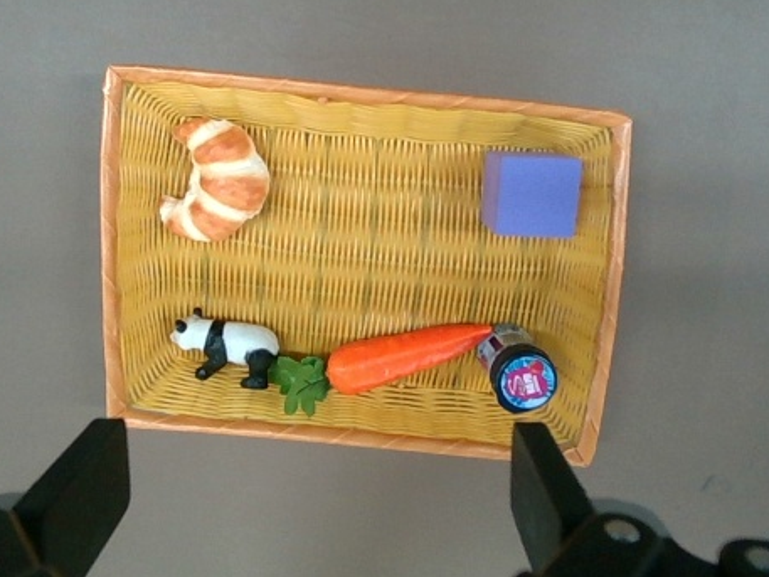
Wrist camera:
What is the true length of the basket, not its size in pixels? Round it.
40 cm
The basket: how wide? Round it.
28 cm
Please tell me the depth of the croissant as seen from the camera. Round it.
50 cm
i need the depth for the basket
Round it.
56 cm
